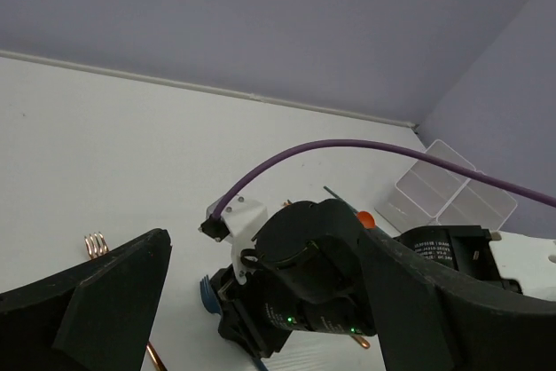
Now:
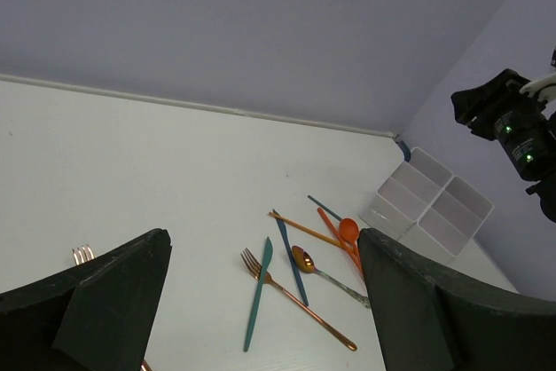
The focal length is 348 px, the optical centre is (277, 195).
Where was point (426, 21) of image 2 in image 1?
[455, 5]
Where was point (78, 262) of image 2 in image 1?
[89, 250]
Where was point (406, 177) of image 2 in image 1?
[426, 170]
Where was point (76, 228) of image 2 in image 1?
[88, 214]
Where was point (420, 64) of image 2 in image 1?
[446, 51]
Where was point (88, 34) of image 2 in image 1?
[102, 13]
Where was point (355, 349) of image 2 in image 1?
[368, 346]
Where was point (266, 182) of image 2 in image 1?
[281, 171]
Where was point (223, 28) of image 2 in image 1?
[242, 10]
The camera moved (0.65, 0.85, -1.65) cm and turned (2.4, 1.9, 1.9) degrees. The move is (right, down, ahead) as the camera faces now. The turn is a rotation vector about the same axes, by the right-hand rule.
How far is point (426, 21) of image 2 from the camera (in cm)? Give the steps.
Match in image 1: (455, 5)
Lens distortion: small
Without the rotation = (455, 5) rotated by (-2.4, -1.9, -1.9) degrees = (431, 21)
Disparity in x = 431 - 426 = 5 px, too small to triangulate
Depth by eye ≈ 81.4 cm
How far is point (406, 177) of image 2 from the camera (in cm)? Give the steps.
Match in image 1: (426, 170)
Lens distortion: small
Without the rotation = (426, 170) rotated by (-2.4, -1.9, -1.9) degrees = (412, 180)
Disparity in x = 412 - 406 = 6 px, too small to triangulate
Depth by eye ≈ 69.8 cm
